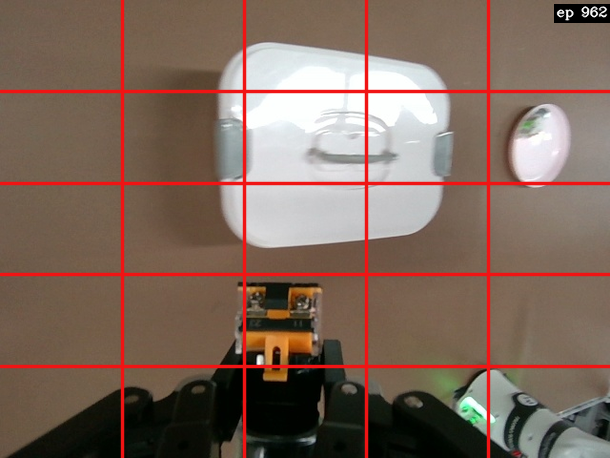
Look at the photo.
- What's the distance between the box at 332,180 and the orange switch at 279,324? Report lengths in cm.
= 36.2
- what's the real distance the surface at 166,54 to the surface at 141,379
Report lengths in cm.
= 48.5
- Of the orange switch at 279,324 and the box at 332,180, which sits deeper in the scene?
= box
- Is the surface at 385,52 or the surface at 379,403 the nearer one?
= surface at 379,403
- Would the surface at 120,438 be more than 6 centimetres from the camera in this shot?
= yes
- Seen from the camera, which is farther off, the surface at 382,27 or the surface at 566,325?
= surface at 566,325
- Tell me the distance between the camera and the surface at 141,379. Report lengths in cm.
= 57.5
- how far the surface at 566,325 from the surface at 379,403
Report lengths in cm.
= 119.8
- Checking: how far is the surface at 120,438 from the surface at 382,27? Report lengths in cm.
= 68.8
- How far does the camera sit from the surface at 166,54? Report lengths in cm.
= 50.3
